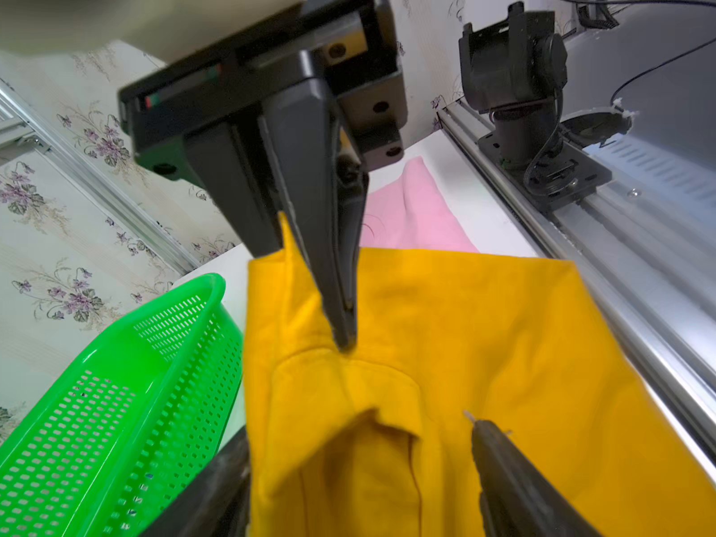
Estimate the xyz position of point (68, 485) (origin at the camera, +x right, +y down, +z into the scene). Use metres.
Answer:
(-0.326, 0.230, 0.355)

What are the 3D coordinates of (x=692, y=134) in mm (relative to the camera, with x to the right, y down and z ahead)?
(320, -120, 273)

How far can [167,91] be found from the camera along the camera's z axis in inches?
3.92

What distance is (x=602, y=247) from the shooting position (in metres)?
0.249

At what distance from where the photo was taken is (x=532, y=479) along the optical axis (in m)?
0.068

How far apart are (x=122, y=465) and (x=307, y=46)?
0.269 meters

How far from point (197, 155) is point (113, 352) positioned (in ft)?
1.525

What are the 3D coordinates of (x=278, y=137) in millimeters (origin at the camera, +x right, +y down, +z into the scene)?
(-23, -37, 90)

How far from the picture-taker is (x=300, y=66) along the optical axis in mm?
91

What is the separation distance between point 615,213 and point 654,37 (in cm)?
35.8

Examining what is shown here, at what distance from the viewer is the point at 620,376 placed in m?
0.176

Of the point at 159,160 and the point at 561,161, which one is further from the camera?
the point at 561,161

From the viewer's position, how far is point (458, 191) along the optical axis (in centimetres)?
40.8

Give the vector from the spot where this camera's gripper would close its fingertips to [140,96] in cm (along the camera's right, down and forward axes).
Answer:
(-7.6, -10.3, 0.7)

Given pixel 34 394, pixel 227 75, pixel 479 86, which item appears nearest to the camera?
pixel 227 75

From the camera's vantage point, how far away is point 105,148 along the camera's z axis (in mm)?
672

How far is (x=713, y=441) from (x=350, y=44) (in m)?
0.250

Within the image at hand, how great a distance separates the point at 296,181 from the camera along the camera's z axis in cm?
9.0

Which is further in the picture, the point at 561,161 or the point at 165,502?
the point at 561,161

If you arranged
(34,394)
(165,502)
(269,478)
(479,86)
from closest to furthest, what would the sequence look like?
(269,478)
(165,502)
(479,86)
(34,394)

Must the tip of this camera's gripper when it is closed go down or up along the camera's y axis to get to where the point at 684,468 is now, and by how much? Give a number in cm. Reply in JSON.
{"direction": "down", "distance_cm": 4.2}

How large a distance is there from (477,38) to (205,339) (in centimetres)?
39.4

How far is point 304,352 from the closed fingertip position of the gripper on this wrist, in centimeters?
3.6

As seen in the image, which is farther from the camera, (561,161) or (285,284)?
(561,161)

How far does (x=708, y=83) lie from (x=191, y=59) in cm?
49.1

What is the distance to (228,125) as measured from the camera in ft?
0.310

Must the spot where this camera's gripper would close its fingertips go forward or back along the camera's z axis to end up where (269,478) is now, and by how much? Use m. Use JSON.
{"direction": "back", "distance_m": 0.027}
